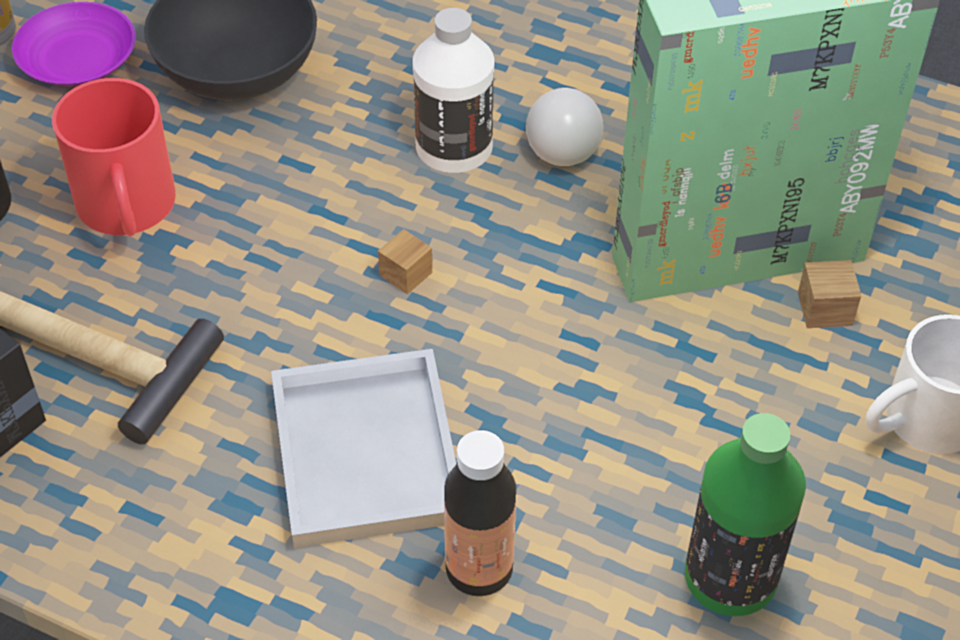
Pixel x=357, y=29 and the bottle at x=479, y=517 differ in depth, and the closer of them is the bottle at x=479, y=517.
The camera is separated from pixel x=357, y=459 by 4.1 ft.
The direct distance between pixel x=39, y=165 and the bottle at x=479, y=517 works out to 1.9 ft.
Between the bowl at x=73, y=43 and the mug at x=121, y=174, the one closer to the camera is the mug.
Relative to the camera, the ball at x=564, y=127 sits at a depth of 4.5 ft.
